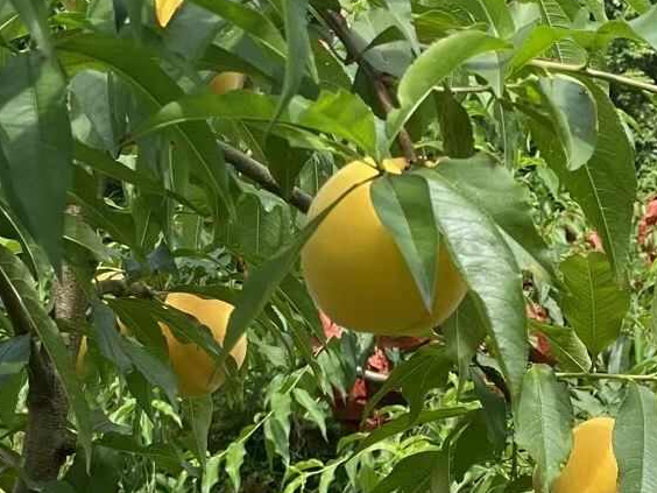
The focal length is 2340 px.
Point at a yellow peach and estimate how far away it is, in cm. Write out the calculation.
Location: (369, 261)
Edges: (320, 188), (417, 333)
Span in the image = sqrt((417 - 320)^2 + (333 - 188)^2) = 174 px
Real span ≈ 7.2 cm
Depth = focal length * real span / span in the image = 2340 * 7.2 / 174 = 96.8 cm
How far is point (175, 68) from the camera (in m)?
0.937
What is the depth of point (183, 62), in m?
0.921
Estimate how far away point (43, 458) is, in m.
1.237
